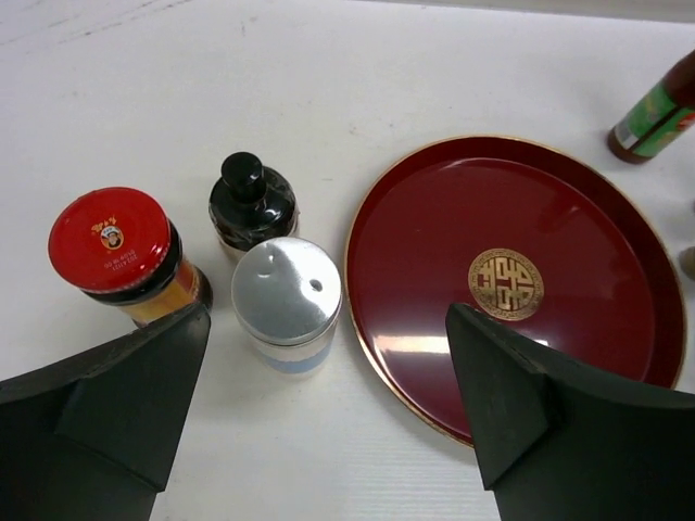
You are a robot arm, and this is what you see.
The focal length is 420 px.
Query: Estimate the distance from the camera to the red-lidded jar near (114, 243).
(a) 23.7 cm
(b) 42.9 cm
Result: a
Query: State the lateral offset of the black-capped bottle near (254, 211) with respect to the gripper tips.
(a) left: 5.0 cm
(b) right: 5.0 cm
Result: a
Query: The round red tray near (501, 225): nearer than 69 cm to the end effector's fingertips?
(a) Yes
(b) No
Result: a
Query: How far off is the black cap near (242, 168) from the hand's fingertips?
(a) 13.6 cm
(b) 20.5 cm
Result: a
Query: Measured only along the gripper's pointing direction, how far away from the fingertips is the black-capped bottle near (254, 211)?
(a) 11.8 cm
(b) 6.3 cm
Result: a
